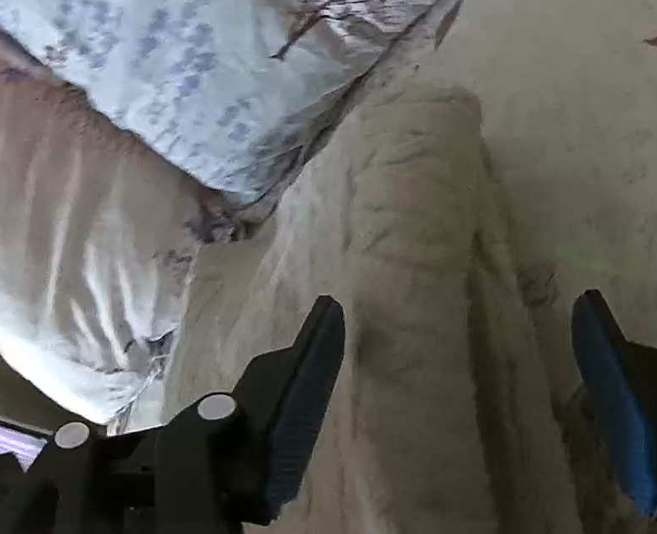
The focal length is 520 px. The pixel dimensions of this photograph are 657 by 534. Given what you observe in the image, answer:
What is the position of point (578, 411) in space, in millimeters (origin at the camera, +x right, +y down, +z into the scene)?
(69, 44, 133)

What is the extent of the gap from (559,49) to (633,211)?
0.08 m

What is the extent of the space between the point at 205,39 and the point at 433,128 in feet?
0.51

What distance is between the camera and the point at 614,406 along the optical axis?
0.08 m

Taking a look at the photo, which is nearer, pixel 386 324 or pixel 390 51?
pixel 386 324

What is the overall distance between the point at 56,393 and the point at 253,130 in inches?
20.18

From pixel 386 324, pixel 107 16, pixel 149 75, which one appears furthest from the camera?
pixel 149 75

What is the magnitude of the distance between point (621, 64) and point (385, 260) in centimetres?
10.2

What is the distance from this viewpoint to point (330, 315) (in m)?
0.12

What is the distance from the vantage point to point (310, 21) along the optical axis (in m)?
0.23

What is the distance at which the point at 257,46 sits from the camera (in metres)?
0.25

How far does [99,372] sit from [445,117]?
0.50m

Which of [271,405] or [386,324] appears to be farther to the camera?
[386,324]

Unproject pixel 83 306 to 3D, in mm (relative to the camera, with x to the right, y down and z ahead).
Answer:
(-227, 44, 439)

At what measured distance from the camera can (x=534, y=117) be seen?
0.17 meters

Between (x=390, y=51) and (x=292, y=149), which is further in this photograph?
(x=292, y=149)

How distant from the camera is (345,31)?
241 mm

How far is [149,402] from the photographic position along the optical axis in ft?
1.90

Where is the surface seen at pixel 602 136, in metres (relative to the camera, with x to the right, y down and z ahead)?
(0.086, -0.040, 0.144)

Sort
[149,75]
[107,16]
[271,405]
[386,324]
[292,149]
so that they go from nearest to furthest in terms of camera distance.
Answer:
[271,405]
[386,324]
[107,16]
[149,75]
[292,149]

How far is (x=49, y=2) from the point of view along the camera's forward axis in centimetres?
24.2

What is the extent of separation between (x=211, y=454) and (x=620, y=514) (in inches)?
4.20

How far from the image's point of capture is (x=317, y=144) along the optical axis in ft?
1.07
